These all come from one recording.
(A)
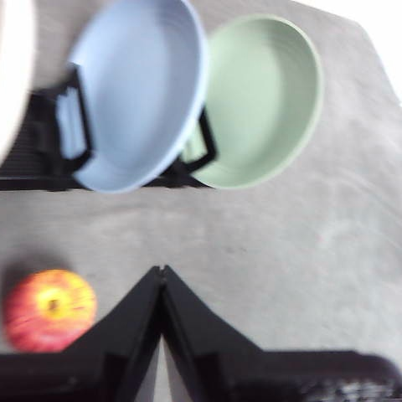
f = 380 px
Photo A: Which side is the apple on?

left

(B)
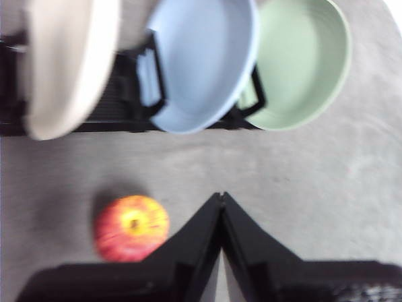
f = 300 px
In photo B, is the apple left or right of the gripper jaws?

left

